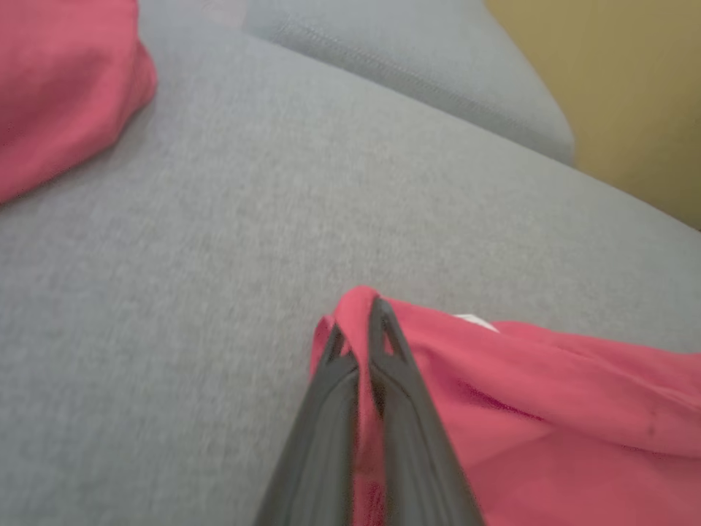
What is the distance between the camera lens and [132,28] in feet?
0.550

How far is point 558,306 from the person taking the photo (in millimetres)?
203

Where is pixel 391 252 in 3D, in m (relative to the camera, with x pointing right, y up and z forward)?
(0.021, 0.005, 0.180)

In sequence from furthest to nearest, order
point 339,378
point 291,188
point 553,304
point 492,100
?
point 492,100, point 553,304, point 291,188, point 339,378

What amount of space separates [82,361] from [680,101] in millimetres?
761

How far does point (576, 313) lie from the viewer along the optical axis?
206 millimetres

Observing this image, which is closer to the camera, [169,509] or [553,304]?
[169,509]

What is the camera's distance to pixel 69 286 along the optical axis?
0.119 m

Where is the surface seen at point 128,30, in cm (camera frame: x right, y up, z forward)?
(-10.1, 10.6, 16.5)

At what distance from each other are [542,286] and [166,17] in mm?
307

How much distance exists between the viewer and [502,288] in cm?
19.4

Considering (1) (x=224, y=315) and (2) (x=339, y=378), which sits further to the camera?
(1) (x=224, y=315)

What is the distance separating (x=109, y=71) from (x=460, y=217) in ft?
0.618

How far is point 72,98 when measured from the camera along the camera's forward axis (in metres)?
0.139

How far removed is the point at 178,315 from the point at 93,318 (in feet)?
0.082

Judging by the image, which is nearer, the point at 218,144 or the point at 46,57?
the point at 46,57

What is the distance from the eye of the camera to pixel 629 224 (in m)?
0.331

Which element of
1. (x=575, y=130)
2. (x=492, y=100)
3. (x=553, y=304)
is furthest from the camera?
(x=575, y=130)

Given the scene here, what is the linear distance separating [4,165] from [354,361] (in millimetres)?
141

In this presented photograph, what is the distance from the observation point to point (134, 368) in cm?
11.2

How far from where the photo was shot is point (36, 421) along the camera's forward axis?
0.315ft

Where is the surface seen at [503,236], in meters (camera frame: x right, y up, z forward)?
(0.099, 0.017, 0.226)

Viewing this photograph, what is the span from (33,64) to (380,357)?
15.5 cm
